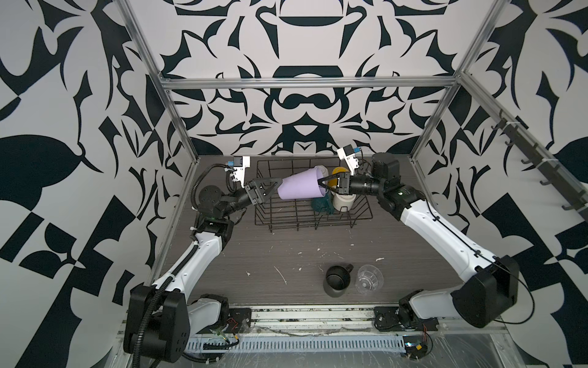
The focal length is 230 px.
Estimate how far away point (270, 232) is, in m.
0.949
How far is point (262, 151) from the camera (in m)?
1.271
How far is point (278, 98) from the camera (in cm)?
103.6
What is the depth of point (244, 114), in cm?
108.7
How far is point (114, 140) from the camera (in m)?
0.727
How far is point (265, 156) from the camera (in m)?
1.262
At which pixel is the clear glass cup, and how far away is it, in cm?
(370, 279), 83.2 cm
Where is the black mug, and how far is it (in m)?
(337, 278), 0.835 m
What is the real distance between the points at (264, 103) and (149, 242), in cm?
74.9
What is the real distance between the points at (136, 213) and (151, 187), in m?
0.129
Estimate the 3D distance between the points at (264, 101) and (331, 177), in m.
0.554
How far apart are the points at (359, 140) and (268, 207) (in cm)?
59.6
